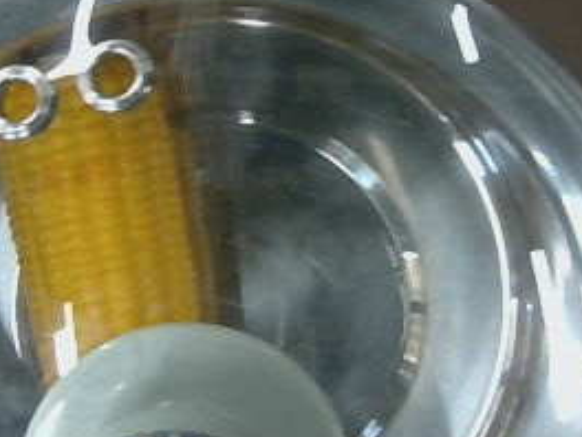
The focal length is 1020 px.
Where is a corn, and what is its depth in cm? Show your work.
Pixel: (100, 188)
Edges: (14, 239), (198, 200)
Apparent size = √((198 − 14)² + (239 − 200)²) = 188 px
Real size ≈ 5.0 cm
Depth = focal length × real size / apparent size = 1020 × 5.0 / 188 = 27.1 cm
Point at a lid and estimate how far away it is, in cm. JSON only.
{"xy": [400, 199], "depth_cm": 30.7}
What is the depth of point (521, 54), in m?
0.227
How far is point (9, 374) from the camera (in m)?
0.287
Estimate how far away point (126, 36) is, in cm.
25.1
